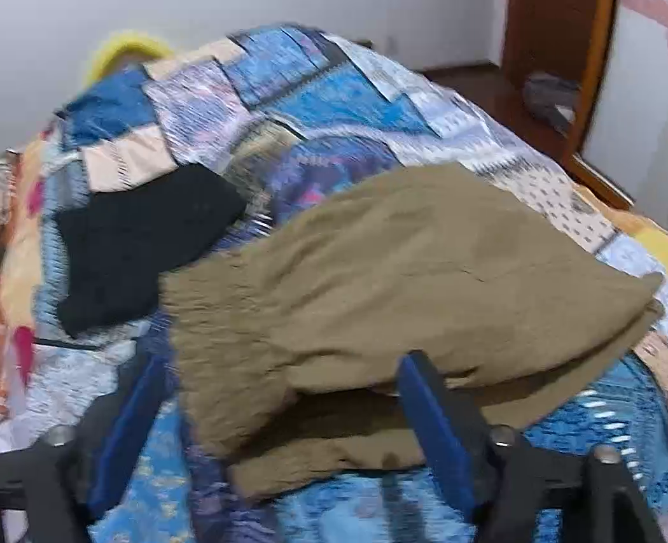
(1) Which sits further from the lens, the point at (11, 167) or the point at (303, 461)? Reply in plain English.
Solution: Between the point at (11, 167) and the point at (303, 461), the one that lies farther from the camera is the point at (11, 167).
(2) Which sits further from the lens, the point at (214, 126) or the point at (119, 429)? Reply in plain English.
Solution: Between the point at (214, 126) and the point at (119, 429), the one that lies farther from the camera is the point at (214, 126).
(3) Which sits further from the lens, the point at (76, 326) or the point at (381, 533)? Reply in plain English.
Solution: Between the point at (76, 326) and the point at (381, 533), the one that lies farther from the camera is the point at (76, 326).
(4) I'd like the distance from the camera to the point at (30, 27). Report lengths in cm. Round it. Reply in plain English.
Solution: Looking through the camera, the point at (30, 27) is about 89 cm away.
(5) Distance between the point at (30, 27) and the point at (119, 429) please
Report lengths in cm. Round it. Reply in plain English.
Solution: The Euclidean distance from the point at (30, 27) to the point at (119, 429) measures 161 cm.
(6) Could you tell me how far apart the point at (381, 533) and the point at (303, 461) really are? Report lengths in cm. Round it. Reply in plain English.
Solution: Taking depth into account, the point at (381, 533) and the point at (303, 461) are 5 cm apart.
